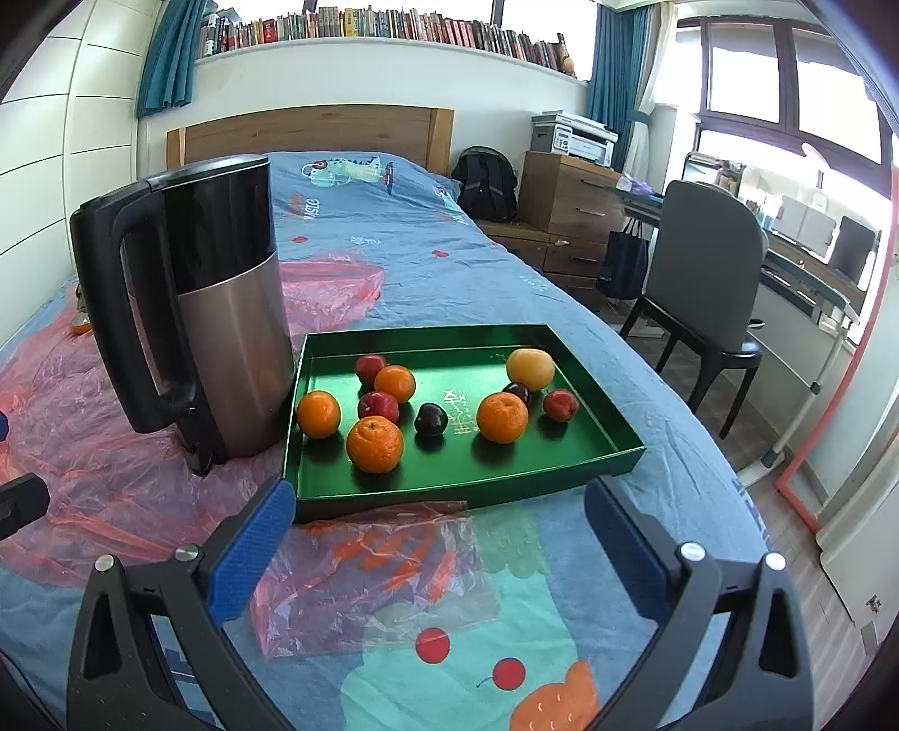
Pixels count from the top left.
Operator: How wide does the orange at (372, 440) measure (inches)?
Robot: I'd estimate 1.7in.
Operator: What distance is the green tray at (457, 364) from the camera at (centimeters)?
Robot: Looks like 39.9cm.
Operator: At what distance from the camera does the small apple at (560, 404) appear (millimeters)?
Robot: 317mm.
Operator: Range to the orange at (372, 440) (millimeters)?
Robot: About 250mm.
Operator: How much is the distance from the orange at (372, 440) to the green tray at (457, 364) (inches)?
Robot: That's roughly 6.9in.
